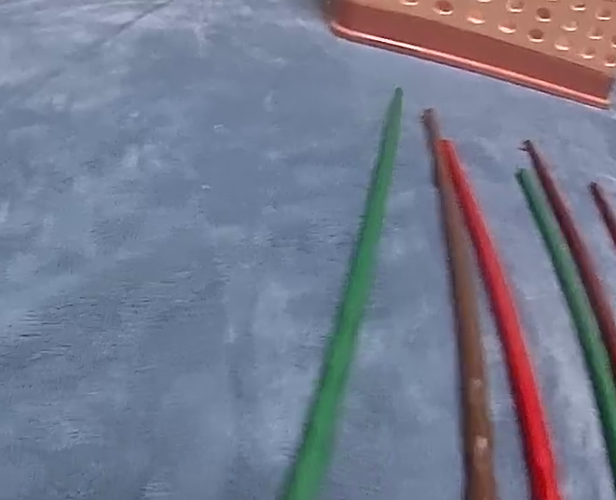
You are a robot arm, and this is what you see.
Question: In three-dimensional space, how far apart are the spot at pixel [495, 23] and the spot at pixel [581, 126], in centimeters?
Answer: 7 cm

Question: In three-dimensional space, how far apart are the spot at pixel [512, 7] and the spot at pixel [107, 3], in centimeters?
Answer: 23 cm

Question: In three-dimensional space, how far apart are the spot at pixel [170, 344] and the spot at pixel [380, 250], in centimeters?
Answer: 8 cm

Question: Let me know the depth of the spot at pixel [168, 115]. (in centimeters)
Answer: 22 cm

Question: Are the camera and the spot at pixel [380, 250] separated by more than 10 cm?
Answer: yes

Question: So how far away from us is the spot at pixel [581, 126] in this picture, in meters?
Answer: 0.30 m

